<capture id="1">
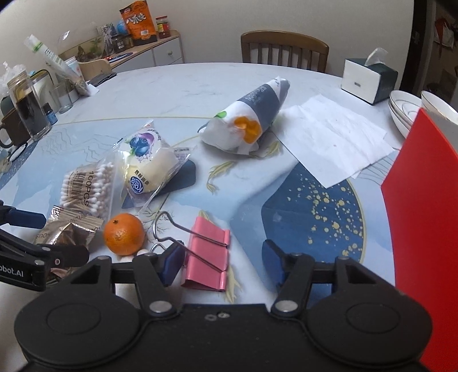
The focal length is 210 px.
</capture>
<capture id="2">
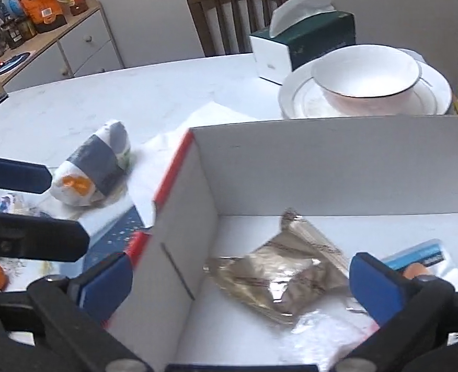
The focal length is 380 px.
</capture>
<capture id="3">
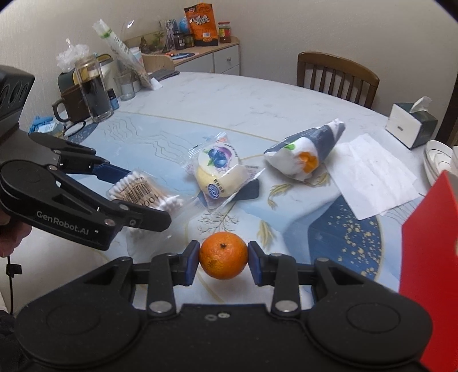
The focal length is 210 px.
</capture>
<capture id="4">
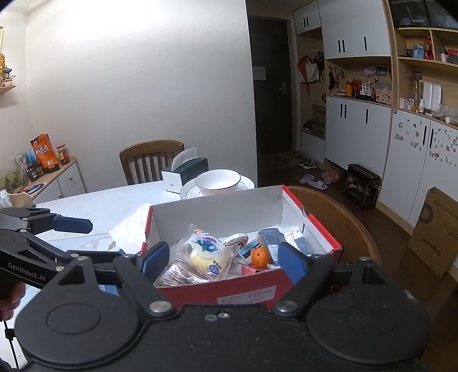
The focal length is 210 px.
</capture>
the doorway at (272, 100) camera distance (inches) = 112.2
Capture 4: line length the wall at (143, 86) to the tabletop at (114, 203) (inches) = 34.6
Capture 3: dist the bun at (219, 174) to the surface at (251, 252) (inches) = 5.5
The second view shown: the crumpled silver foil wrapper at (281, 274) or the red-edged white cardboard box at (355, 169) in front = crumpled silver foil wrapper
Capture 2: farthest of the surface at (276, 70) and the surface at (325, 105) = surface at (276, 70)
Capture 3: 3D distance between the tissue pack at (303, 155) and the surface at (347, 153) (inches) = 5.4
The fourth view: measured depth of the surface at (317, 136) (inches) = 101.7
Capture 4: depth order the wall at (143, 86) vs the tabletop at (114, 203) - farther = wall
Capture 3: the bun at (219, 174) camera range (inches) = 9.7
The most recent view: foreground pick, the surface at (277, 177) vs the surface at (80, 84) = surface at (80, 84)
